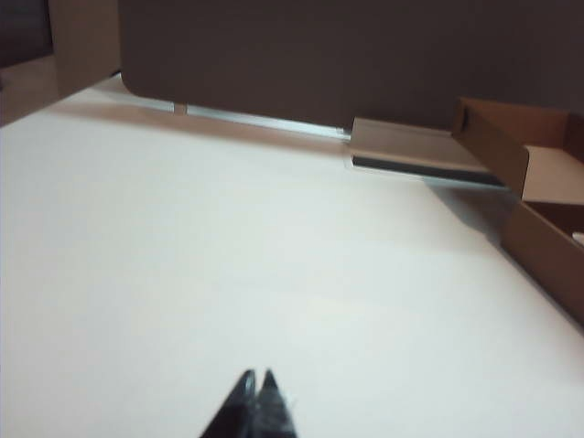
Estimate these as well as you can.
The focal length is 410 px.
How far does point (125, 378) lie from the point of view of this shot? 27.8 cm
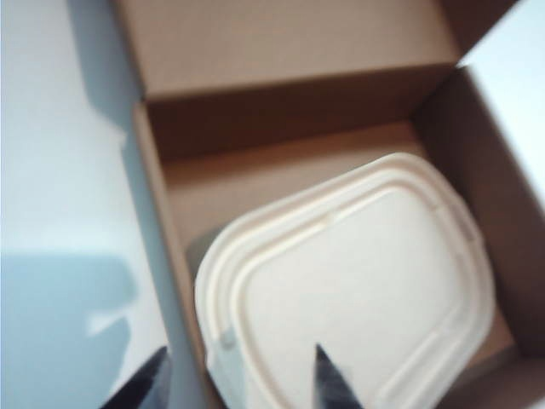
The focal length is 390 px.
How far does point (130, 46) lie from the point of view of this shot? 18.4 cm
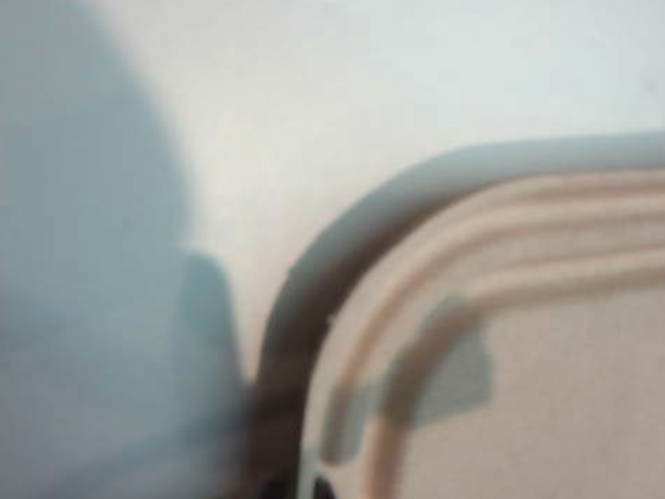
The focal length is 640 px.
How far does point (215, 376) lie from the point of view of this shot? 9.9 cm
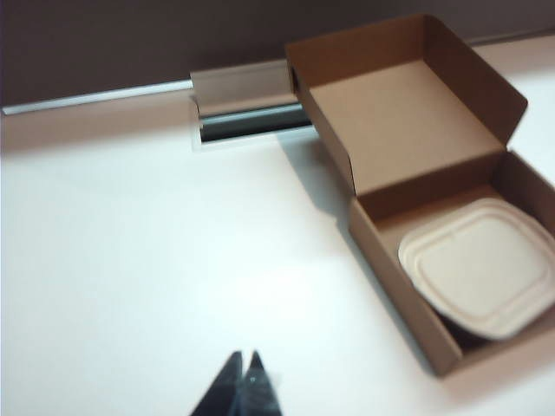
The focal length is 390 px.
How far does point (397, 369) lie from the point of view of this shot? 37.4 cm
